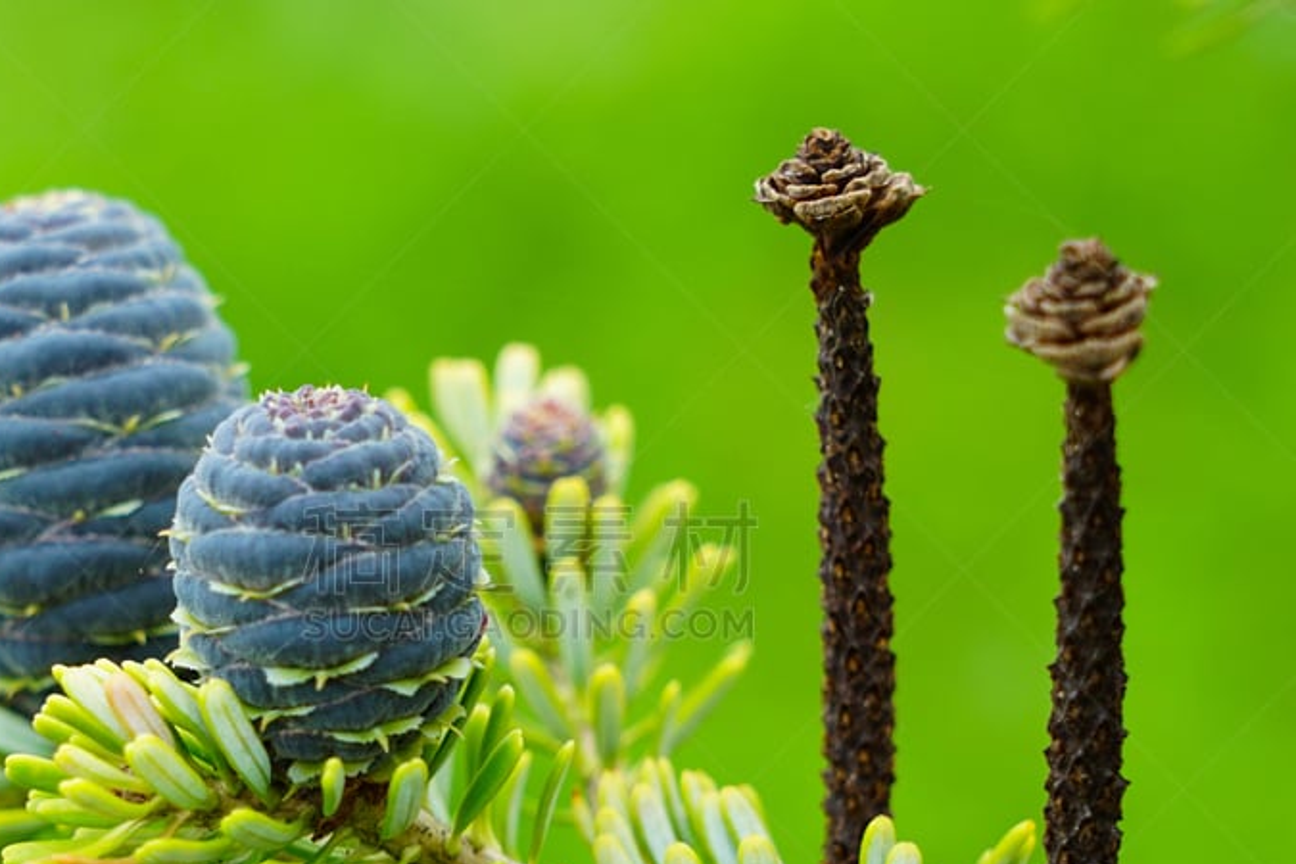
| depth to the small blue fir cone at pixel (x=48, y=434) | 21.6 cm |
